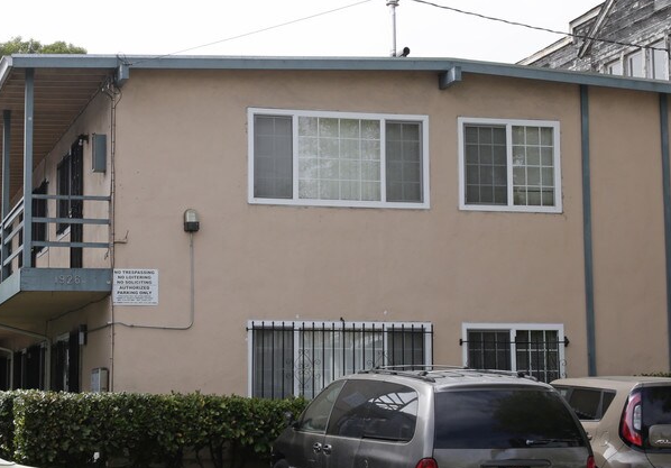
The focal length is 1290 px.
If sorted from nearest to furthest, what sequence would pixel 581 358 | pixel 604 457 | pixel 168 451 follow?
pixel 604 457, pixel 168 451, pixel 581 358

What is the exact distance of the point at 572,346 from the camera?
58.5 ft

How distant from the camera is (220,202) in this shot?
649 inches

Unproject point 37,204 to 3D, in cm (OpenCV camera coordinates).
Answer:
(-540, -53, 2328)

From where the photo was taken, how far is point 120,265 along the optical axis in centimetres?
1595

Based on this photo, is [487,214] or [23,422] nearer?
[23,422]

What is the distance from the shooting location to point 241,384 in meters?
16.3

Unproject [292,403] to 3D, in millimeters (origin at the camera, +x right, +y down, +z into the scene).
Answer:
(-523, 2049, 15592)

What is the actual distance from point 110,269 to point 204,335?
4.72 ft

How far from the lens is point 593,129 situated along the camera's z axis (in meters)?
18.4

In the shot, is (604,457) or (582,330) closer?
(604,457)

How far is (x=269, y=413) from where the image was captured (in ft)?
50.5

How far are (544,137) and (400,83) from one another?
90.3 inches

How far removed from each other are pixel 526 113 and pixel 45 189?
9499mm

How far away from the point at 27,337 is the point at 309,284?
777 cm

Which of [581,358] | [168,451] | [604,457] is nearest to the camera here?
[604,457]

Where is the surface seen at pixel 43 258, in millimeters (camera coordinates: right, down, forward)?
(-4962, 419, 21818)

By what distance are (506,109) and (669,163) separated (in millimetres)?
2696

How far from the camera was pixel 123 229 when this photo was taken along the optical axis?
15993mm

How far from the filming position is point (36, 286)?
1580 centimetres

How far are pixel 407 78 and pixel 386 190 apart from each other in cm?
157

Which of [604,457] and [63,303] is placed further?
[63,303]

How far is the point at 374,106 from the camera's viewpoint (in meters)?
17.3
